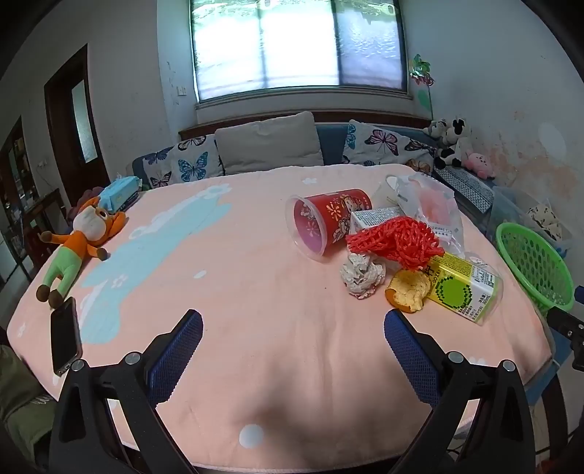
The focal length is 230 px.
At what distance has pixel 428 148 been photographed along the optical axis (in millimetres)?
1131

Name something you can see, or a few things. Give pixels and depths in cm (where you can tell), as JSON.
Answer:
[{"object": "red net", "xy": [396, 243]}, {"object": "green basket", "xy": [537, 263]}, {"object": "small box", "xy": [376, 217], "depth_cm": 27.6}]

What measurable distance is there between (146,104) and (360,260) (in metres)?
1.817

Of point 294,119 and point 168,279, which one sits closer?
point 168,279

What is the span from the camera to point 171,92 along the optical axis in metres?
1.214

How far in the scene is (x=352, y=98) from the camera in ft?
5.353

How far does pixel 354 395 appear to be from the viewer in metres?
0.164

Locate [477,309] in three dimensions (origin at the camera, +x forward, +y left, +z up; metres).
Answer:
(0.186, -0.214, -0.071)

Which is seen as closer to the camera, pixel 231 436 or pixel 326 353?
pixel 231 436

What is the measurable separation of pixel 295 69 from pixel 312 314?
214.1 centimetres

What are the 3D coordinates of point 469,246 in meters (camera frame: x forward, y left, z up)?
(0.305, -0.315, 0.003)

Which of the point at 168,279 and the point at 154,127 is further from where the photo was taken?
the point at 154,127

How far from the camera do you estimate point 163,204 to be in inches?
21.66

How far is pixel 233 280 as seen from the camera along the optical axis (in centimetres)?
29.8

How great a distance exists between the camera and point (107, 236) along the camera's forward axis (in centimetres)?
41.8

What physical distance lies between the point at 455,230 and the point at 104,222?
711 millimetres

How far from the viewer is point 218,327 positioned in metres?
0.236

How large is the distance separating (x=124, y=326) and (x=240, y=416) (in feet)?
0.681
